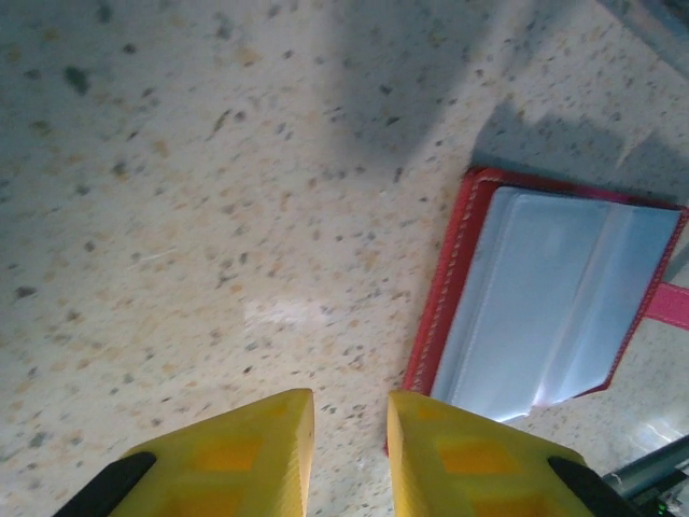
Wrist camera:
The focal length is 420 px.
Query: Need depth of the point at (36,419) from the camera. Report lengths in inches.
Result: It's about 3.4 inches away.
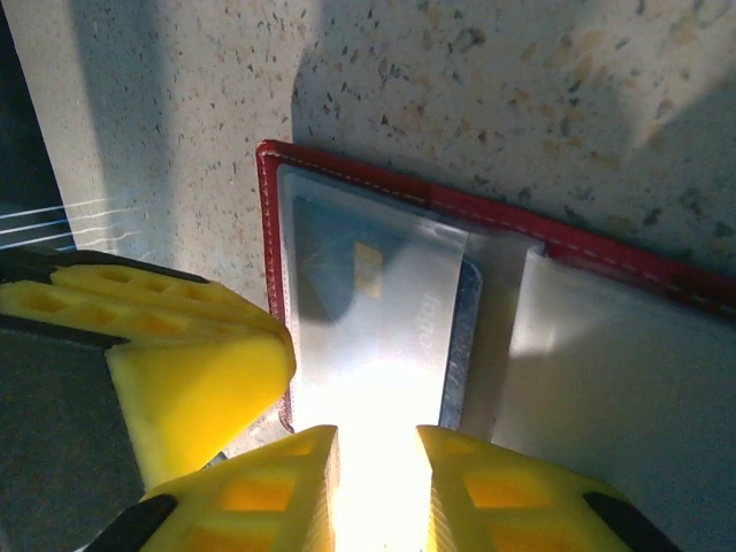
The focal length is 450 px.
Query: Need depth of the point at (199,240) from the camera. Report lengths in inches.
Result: It's about 7.8 inches away.
